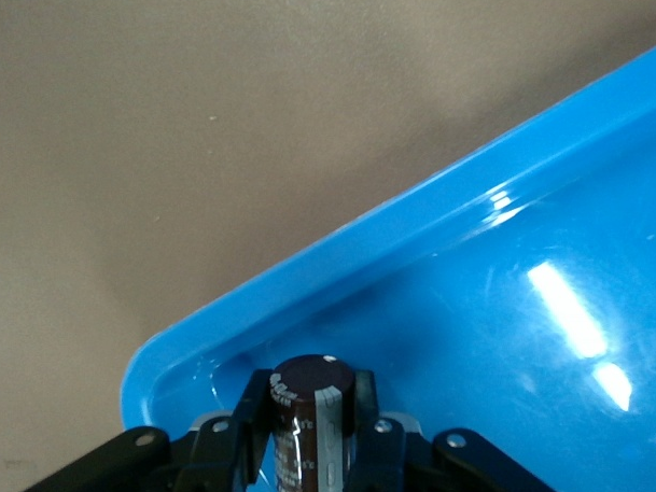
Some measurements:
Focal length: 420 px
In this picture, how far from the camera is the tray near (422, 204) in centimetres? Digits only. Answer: 12.2
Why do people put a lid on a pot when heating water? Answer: It keeps the heat in so the water boils sooner.
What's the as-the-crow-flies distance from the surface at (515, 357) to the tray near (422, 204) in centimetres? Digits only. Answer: 7.4
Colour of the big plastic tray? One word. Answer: Blue
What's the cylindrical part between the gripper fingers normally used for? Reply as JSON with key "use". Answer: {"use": "storing electrical charge in a circuit"}
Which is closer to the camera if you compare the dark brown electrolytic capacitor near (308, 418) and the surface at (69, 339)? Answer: dark brown electrolytic capacitor near (308, 418)
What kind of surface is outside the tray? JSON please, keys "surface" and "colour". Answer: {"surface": "plain, mostly smooth surface", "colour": "brownish beige"}
